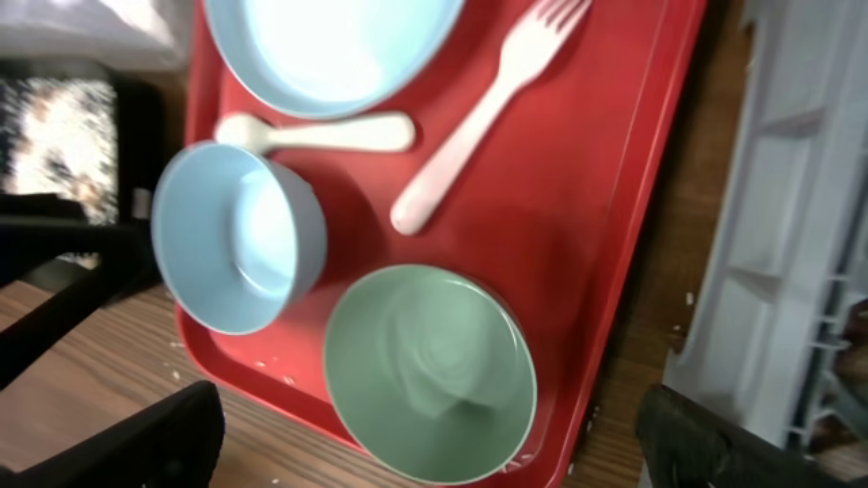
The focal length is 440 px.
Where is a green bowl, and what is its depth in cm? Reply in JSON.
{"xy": [431, 378], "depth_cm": 27.2}
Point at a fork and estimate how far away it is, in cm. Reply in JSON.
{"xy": [537, 35], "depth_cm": 21.6}
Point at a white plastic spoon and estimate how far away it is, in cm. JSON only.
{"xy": [381, 133], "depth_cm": 25.9}
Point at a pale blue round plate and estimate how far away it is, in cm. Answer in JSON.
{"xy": [320, 56], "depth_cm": 27.4}
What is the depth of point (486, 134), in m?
0.242
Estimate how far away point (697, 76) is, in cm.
20.2
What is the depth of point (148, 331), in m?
0.383
